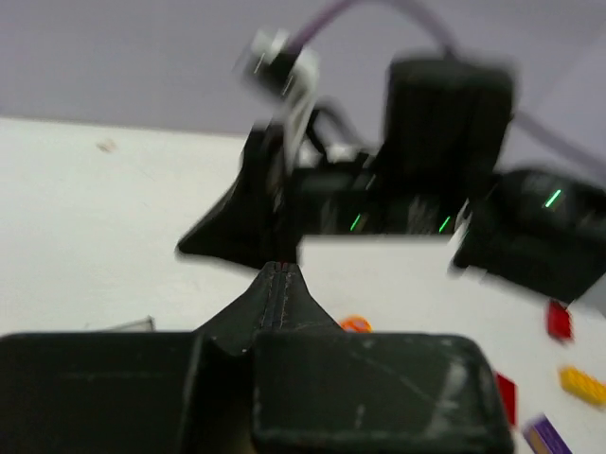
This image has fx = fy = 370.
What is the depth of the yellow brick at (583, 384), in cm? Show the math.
True size ≈ 3.7 cm
Endpoints: (577, 397), (589, 375)
Size in pixels = √((589 - 577)² + (397 - 375)²) = 25 px
Distance from the camera = focal length × true size / size in pixels = 370 × 3.7 / 25 = 54.8 cm
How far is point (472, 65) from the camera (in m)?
0.19
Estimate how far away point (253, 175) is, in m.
0.22
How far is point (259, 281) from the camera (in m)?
0.12
